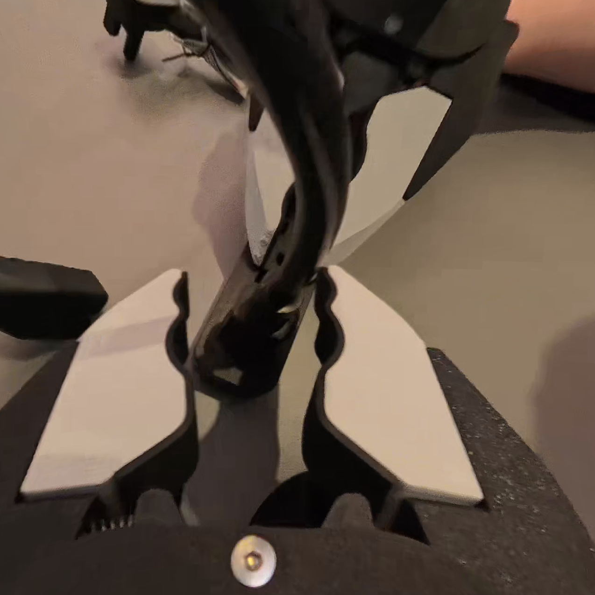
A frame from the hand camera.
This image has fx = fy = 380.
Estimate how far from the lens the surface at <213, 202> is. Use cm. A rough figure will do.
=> 20 cm
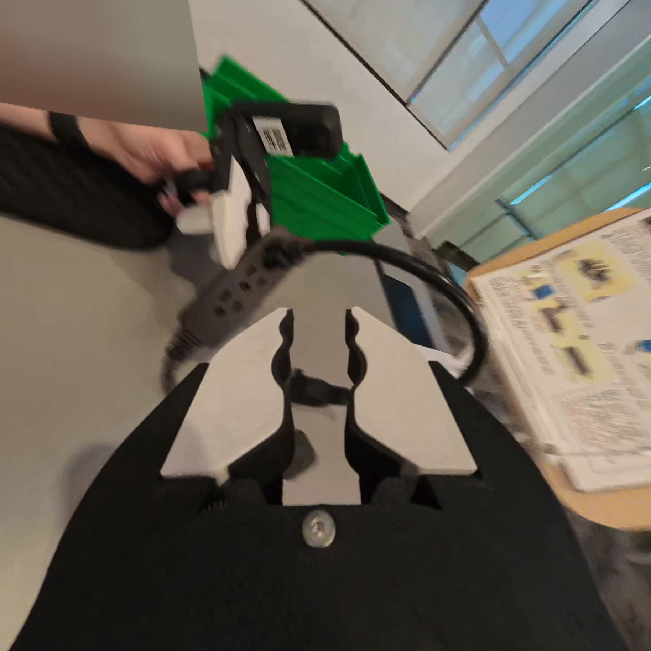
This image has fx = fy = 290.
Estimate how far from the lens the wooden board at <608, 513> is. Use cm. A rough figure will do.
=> 28 cm
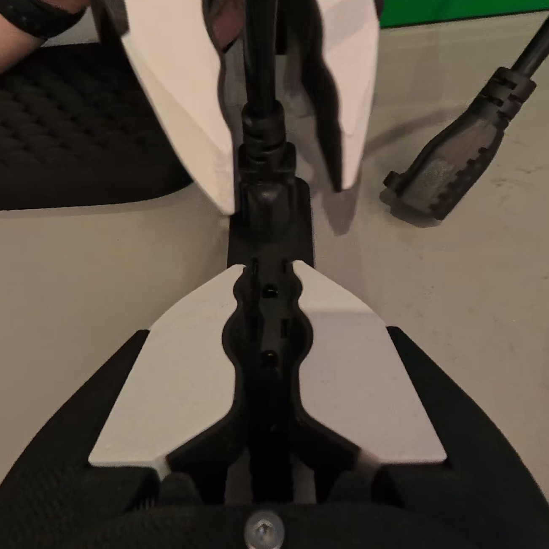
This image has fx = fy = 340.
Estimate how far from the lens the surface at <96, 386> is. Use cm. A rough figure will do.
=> 8 cm
